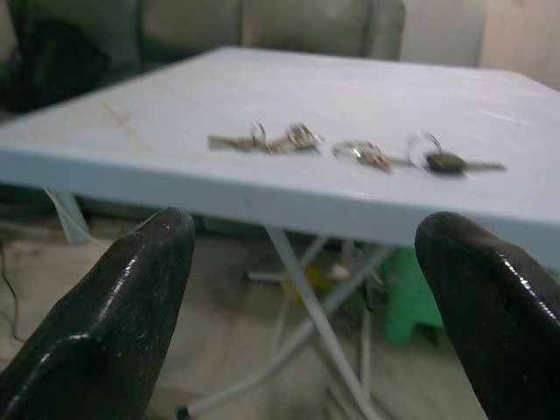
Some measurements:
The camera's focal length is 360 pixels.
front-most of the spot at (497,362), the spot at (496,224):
The spot at (497,362)
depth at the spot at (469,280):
8 centimetres
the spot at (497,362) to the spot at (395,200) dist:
23 centimetres
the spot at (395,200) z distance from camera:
29 centimetres
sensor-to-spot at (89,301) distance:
6 centimetres
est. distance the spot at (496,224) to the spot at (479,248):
24 centimetres
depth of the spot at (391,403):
88 centimetres
